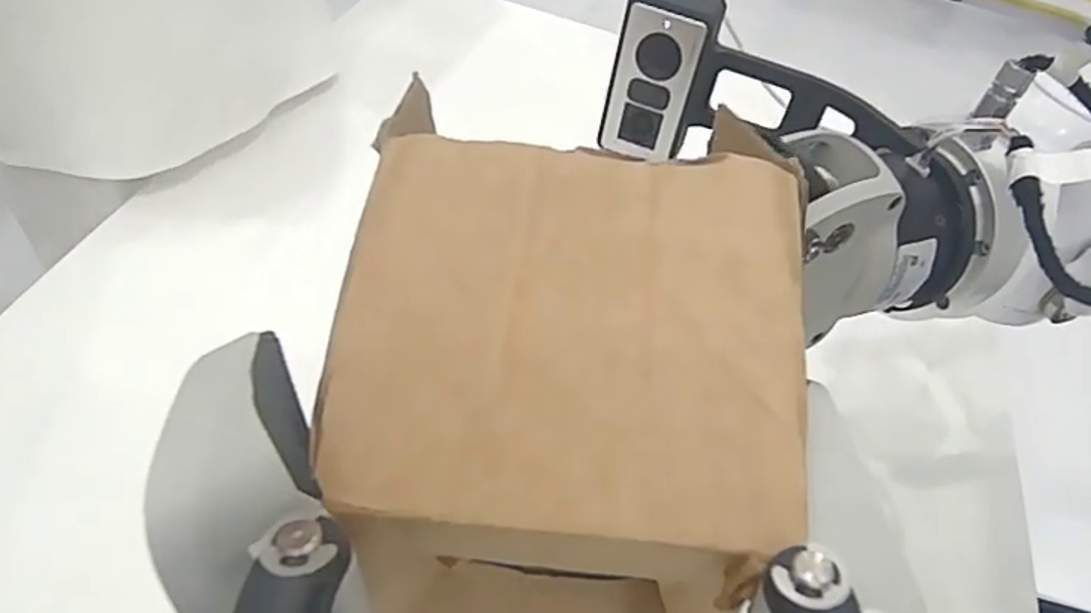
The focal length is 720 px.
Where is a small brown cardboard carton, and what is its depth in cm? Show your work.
Position in the image: (559, 406)
Edge pixels: (326, 358), (803, 419)
Span in the image = √((803 - 326)² + (419 - 358)²) = 481 px
True span ≈ 7.2 cm
Distance from the camera = focal length × true span / span in the image = 720 × 7.2 / 481 = 10.8 cm
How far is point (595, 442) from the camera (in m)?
0.10
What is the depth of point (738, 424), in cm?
10.5
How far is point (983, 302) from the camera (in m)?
0.27
